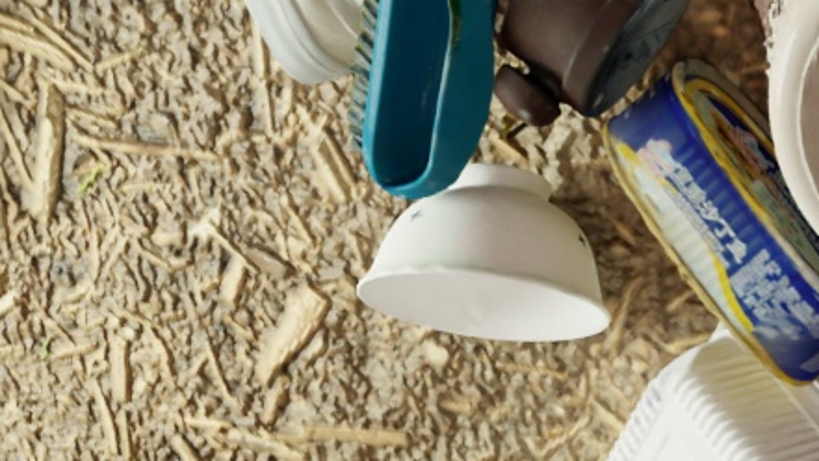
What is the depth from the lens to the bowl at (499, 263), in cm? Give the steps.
Edges: (357, 290), (602, 291)
Real span across the view ~ 11.6 cm
Span in the image = sqrt((602 - 357)**2 + (291 - 290)**2) = 245 px
Focal length ~ 1700 px
Distance from the camera = focal length * real span / span in the image = 1700 * 11.6 / 245 = 80.5 cm
